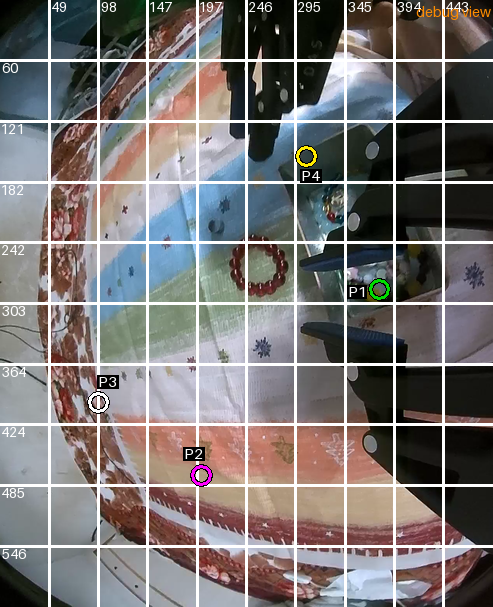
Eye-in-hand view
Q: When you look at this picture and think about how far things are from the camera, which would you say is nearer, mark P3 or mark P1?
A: That would be mark P1.
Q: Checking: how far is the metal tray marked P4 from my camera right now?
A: 17.1 cm or so.
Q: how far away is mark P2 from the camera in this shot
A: 32.7 cm from the camera.
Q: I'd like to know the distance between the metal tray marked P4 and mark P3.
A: Estimated: 71.7 cm.
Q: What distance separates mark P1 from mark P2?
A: It comes to 38.8 cm.
